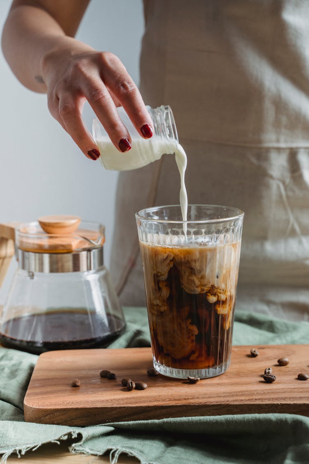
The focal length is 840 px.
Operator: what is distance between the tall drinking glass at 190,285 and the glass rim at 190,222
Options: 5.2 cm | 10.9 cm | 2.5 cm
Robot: 5.2 cm
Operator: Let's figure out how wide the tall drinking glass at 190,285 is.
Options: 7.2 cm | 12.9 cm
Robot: 7.2 cm
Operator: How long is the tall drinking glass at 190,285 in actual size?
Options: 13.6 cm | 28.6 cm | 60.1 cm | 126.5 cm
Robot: 13.6 cm
